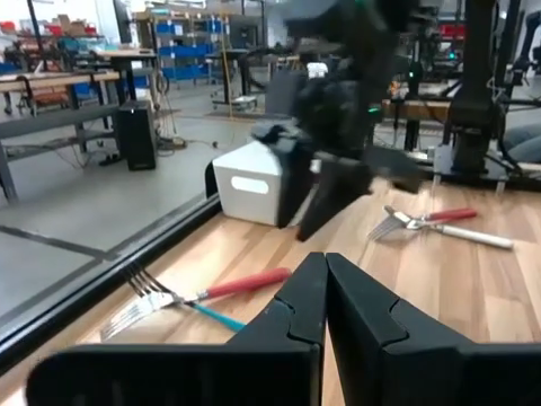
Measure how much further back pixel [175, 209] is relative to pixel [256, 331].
Around 8.7ft deeper.
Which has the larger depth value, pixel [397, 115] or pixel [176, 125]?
Pixel [176, 125] is the farther one.
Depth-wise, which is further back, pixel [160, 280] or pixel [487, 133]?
Pixel [487, 133] is more distant.
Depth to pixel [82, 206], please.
The depth is 9.1ft.
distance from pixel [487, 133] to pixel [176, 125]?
approx 15.9ft
